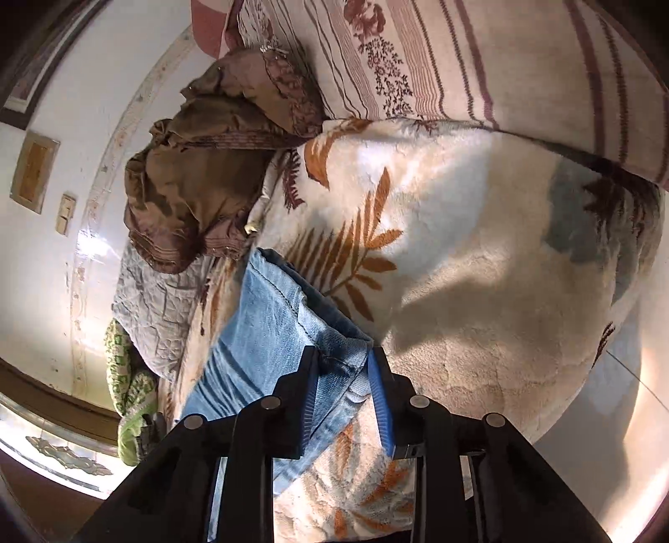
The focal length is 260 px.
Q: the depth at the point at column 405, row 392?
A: Approx. 3.4 inches
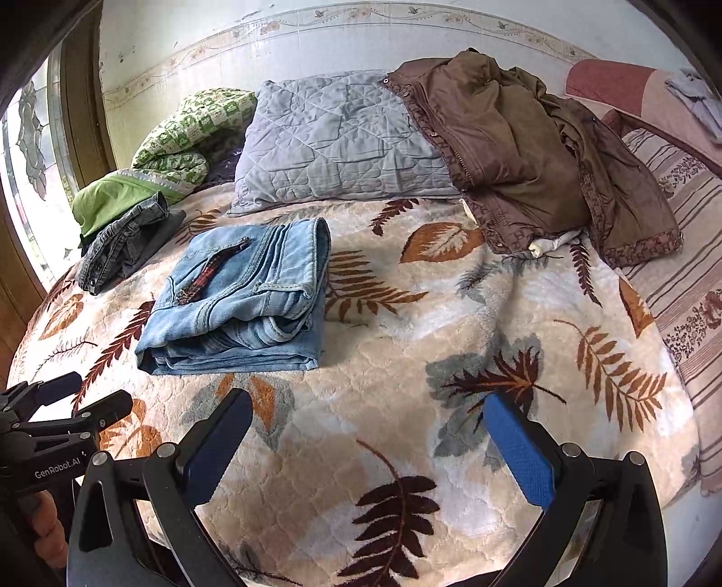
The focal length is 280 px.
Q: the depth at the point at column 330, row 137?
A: Approx. 17.5 inches
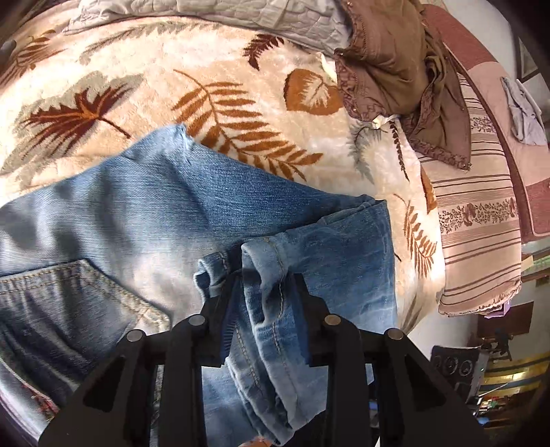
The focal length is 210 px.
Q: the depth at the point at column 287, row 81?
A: Approx. 10.1 inches
